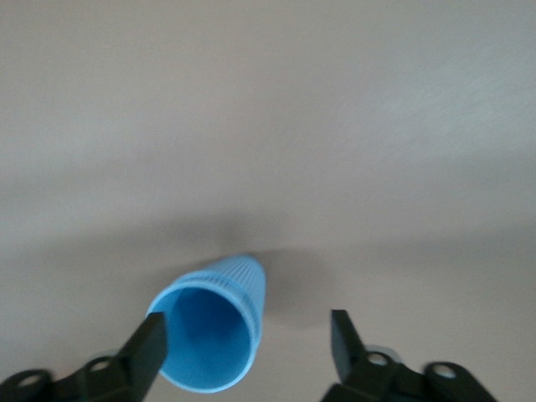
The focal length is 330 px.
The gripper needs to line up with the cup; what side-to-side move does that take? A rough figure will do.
left: 36mm

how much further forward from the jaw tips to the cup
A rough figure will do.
85mm

